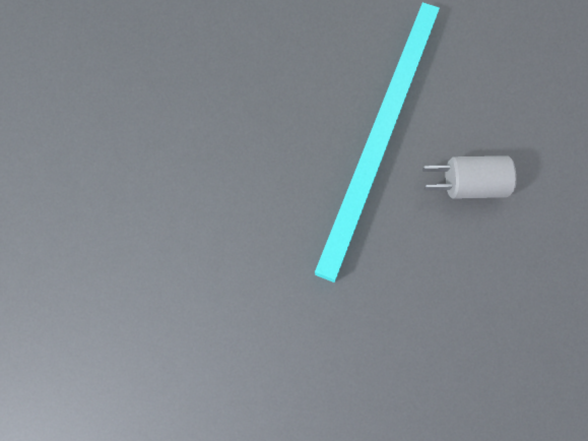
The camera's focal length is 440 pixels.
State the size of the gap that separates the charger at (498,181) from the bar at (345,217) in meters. 0.03m
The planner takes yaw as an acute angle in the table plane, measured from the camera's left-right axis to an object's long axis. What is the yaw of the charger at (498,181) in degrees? 0°
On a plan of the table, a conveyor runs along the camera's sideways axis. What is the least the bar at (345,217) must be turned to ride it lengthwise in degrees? 67°
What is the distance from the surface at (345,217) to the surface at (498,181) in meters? 0.09m
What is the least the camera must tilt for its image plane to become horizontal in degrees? 16°
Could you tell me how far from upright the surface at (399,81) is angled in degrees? 90°
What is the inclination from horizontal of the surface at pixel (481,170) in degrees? 0°
